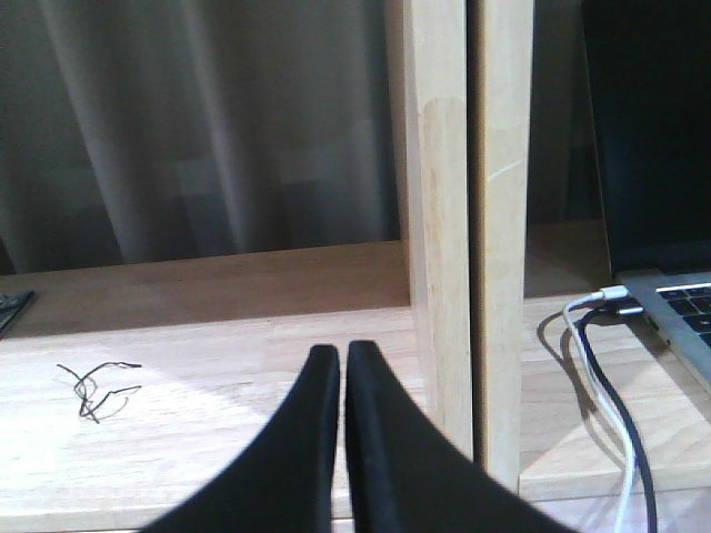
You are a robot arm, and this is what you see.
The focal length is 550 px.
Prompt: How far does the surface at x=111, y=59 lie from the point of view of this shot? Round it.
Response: 56 centimeters or so.

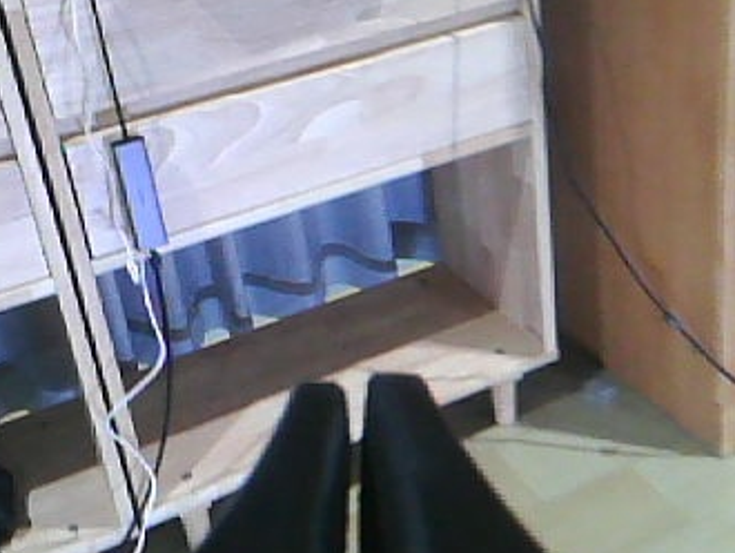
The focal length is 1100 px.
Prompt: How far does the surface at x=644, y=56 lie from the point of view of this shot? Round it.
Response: 132 centimeters or so.

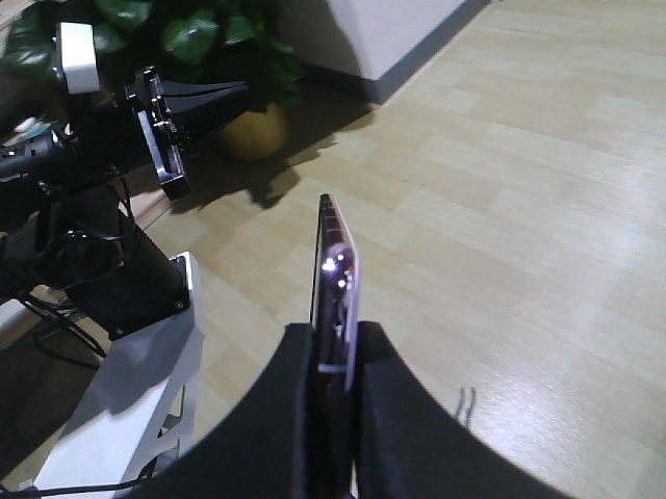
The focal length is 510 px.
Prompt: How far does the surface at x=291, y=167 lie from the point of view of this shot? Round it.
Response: 189 centimeters or so.

